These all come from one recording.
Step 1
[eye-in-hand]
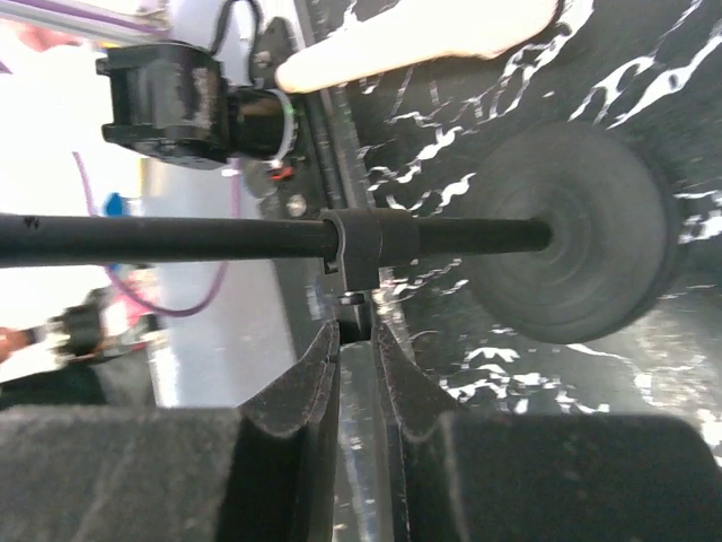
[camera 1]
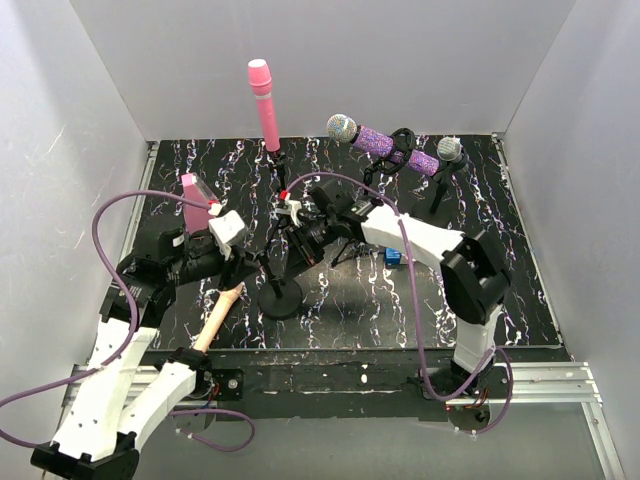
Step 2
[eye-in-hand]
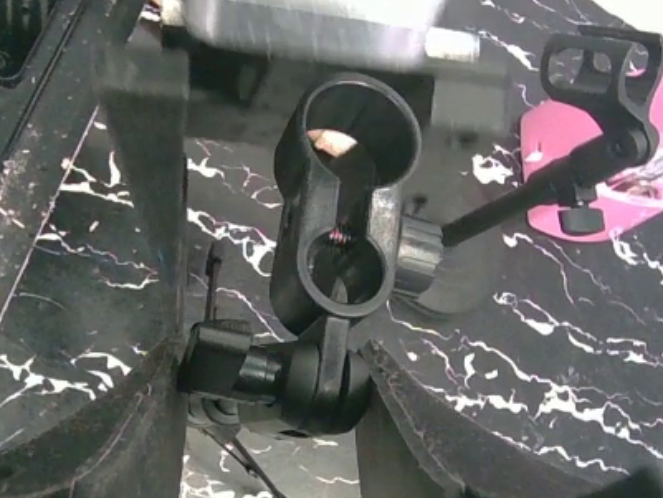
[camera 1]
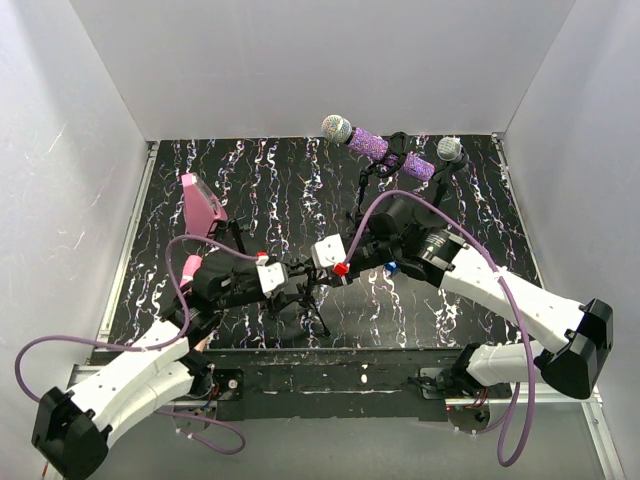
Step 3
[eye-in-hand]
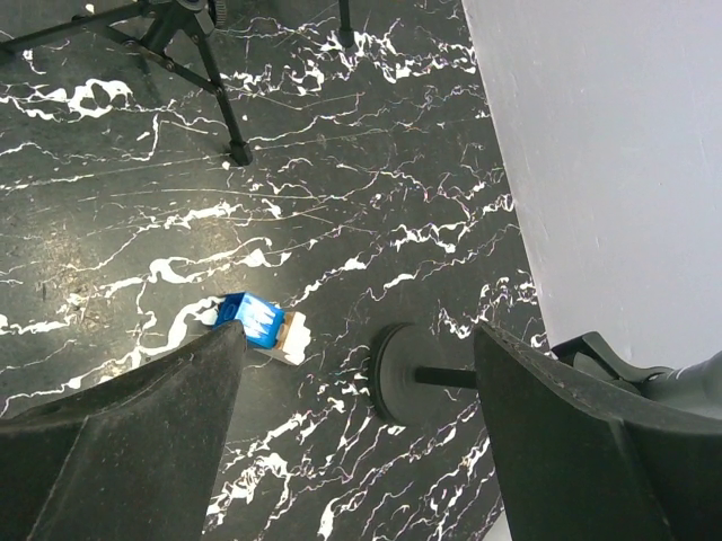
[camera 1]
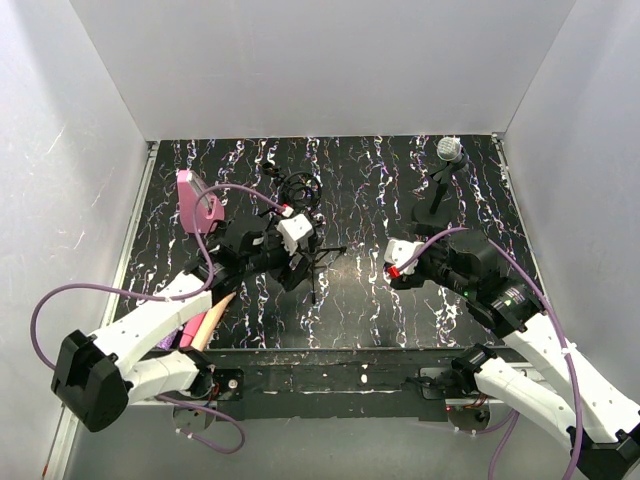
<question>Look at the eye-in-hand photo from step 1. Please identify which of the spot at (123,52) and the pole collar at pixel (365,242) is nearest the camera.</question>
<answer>the pole collar at pixel (365,242)</answer>
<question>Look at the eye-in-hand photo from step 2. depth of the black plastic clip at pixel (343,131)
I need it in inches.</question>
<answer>roughly 5.7 inches</answer>
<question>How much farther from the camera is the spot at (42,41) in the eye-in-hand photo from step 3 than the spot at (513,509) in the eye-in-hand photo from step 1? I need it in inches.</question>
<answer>9.7 inches</answer>
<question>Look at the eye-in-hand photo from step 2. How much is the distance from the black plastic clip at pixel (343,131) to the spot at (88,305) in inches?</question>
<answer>roughly 10.8 inches</answer>
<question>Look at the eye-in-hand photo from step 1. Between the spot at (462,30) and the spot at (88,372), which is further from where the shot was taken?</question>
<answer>the spot at (88,372)</answer>
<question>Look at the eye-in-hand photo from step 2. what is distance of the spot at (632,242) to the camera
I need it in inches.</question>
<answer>roughly 23.2 inches</answer>
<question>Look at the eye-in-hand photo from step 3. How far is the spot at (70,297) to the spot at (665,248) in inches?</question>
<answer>roughly 25.5 inches</answer>
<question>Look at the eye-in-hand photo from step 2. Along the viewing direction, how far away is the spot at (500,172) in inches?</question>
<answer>roughly 21.3 inches</answer>
